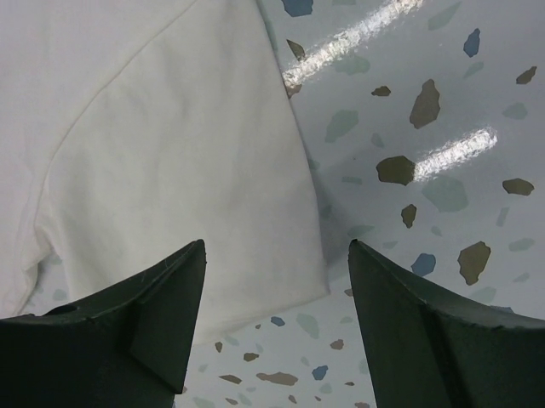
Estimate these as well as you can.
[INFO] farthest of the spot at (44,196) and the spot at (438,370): The spot at (44,196).
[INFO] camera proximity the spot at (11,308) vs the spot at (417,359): The spot at (417,359).
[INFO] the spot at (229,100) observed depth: 18.5 cm.
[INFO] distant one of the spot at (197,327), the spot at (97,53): The spot at (197,327).
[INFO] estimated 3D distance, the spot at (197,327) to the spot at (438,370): 21.2 cm.
